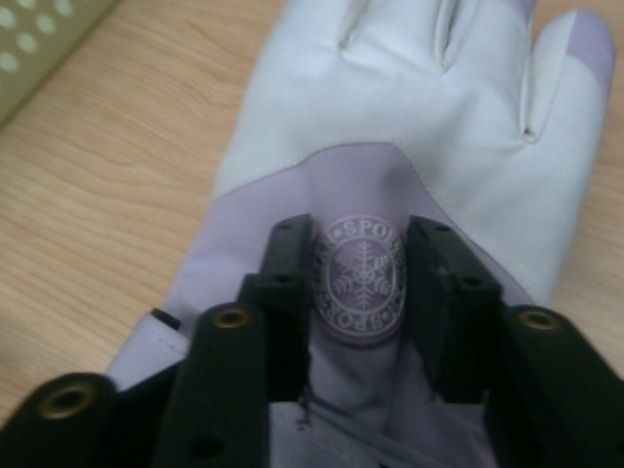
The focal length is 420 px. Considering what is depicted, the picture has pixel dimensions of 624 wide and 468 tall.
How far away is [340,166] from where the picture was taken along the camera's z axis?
12.9cm

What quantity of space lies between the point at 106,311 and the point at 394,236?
132 millimetres

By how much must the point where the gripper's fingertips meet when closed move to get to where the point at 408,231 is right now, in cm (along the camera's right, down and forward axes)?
(1.5, -0.9, -0.4)

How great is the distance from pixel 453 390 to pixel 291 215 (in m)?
0.069

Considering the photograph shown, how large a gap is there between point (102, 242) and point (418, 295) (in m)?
0.155

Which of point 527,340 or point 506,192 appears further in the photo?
point 506,192

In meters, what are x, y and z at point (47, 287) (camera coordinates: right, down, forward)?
(-0.116, 0.024, 0.186)

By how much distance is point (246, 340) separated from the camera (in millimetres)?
67

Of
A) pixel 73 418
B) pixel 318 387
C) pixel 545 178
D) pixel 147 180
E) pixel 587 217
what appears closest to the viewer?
pixel 73 418

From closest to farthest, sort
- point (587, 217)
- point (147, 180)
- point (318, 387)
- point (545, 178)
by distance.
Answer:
point (318, 387) < point (545, 178) < point (587, 217) < point (147, 180)

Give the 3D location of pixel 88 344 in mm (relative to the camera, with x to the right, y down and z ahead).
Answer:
(-91, 45, 173)

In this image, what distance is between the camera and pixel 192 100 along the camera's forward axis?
222mm

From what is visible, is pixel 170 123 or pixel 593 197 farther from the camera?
pixel 170 123

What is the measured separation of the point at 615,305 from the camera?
0.509 ft

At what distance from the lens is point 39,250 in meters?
0.194

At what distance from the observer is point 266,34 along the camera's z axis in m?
0.236

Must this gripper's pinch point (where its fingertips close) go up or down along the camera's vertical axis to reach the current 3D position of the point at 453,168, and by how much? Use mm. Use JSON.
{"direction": "up", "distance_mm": 28}

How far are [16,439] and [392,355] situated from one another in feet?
0.239

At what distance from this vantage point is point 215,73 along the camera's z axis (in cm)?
22.8

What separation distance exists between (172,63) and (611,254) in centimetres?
23.1

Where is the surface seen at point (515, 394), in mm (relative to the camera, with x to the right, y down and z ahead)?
(30, 24, 62)

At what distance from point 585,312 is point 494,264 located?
0.066 meters

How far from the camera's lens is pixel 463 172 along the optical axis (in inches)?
5.01

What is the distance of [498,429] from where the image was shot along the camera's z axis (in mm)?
68

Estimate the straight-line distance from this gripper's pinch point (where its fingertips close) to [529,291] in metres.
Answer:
0.052

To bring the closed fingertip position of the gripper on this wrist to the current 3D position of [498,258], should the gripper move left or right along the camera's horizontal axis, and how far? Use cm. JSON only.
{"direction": "right", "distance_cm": 4.3}

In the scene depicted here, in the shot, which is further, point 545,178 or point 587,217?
point 587,217
